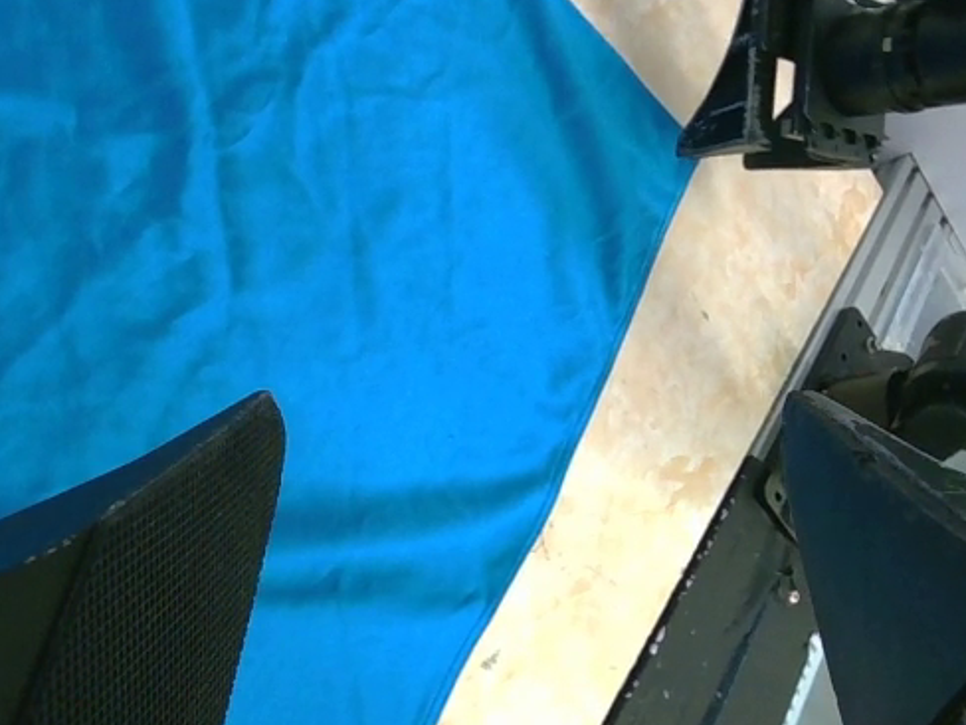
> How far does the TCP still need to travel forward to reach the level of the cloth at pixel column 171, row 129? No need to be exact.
~21 centimetres
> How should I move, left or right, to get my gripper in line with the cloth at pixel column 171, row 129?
left
